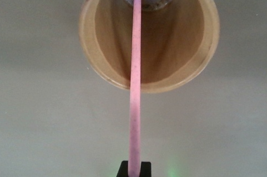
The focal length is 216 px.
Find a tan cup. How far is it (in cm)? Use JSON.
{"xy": [149, 29], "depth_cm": 20.9}
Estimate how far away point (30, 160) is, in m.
0.48
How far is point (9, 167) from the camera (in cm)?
51.1
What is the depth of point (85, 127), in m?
0.40
